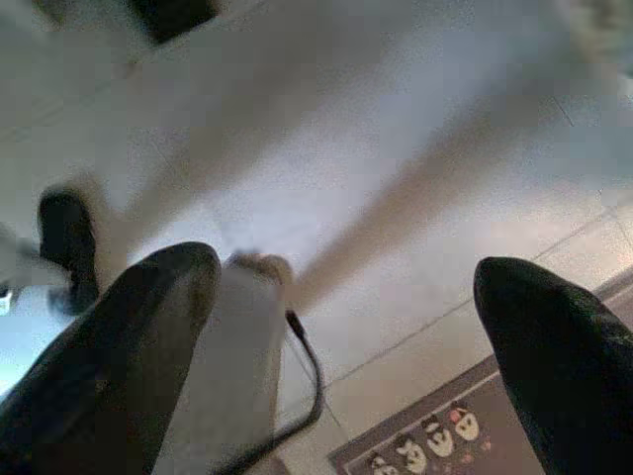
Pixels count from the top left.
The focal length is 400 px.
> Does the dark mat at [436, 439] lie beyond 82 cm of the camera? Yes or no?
no
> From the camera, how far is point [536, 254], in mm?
~617 mm
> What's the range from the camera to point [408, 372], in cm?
~61.0 cm
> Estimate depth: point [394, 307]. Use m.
~0.605 m
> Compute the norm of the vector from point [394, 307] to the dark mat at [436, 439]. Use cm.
~21.0 cm
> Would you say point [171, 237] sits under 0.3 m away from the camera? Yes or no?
no
